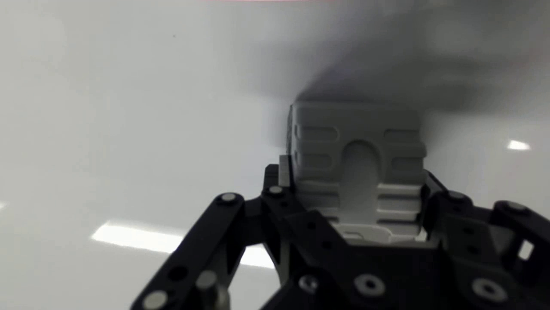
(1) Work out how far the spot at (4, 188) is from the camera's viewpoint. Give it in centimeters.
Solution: 22.5
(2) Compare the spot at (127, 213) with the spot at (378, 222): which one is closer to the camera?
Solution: spot at (378, 222)
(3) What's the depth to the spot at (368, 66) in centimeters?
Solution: 16.8
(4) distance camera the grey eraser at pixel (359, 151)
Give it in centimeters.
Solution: 15.1
